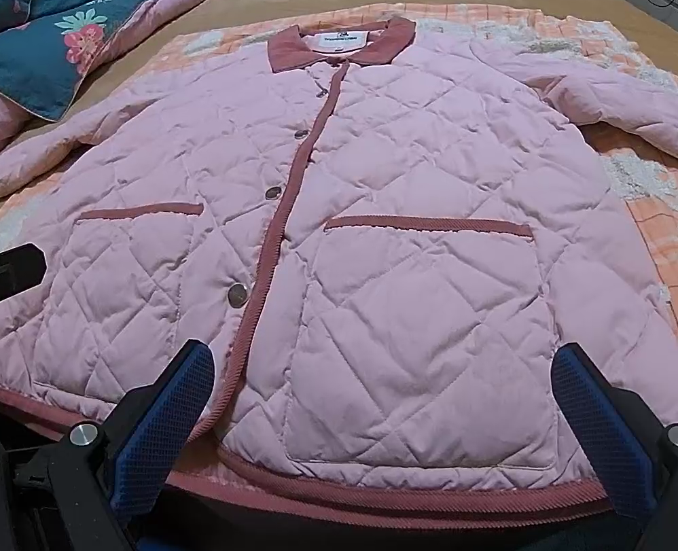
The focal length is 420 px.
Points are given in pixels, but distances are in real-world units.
As the crow flies, the spot at pixel (199, 258) to the spot at pixel (426, 475) is 20.3 centimetres.
From the lens, the spot at pixel (323, 297) is about 25.2 centimetres away.
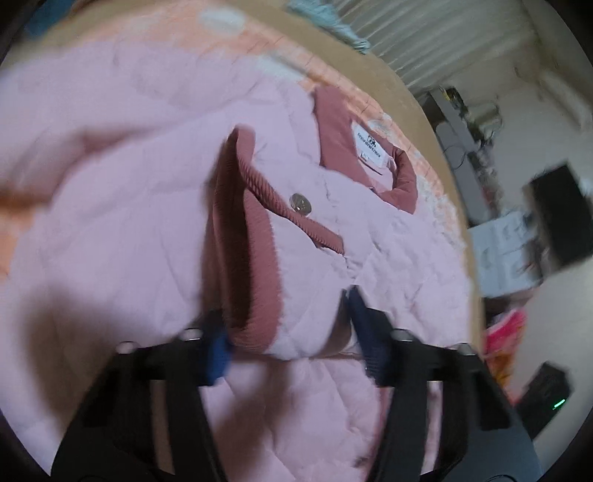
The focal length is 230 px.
As the crow flies, the spot at pixel (420, 353) to the spot at pixel (407, 68) is 282.8 centimetres.
From the lens, the spot at pixel (198, 303) is about 11.1 centimetres away.
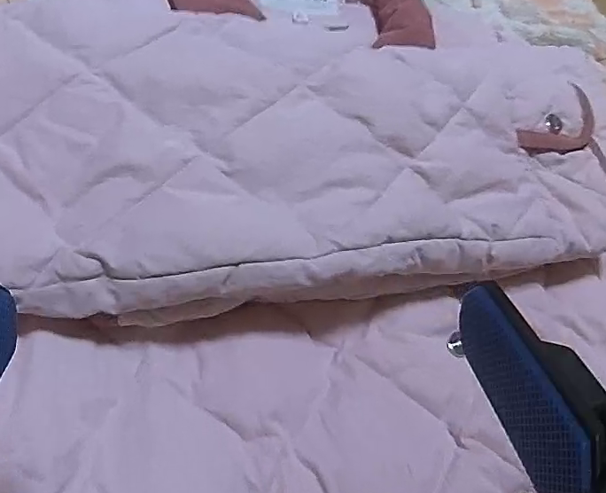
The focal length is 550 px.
As the crow flies, the spot at pixel (229, 207) to the spot at pixel (585, 340) is 24.3 centimetres.
From the lens, the spot at pixel (229, 207) is about 23.1 centimetres away.
